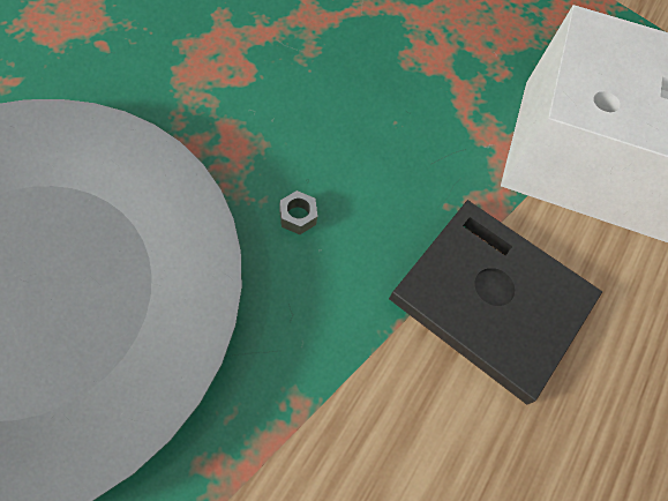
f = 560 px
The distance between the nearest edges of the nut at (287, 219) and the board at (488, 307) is 56 millimeters.
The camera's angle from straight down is 26 deg.
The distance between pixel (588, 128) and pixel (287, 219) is 154 millimeters.
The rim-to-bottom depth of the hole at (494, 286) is 3 millimeters.
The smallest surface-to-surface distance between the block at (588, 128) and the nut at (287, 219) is 111 millimeters.
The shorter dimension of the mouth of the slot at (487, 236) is 8 millimeters.
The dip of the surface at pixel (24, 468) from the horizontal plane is 23 deg.
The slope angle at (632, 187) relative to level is 90 deg.
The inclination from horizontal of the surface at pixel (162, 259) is 20 deg.
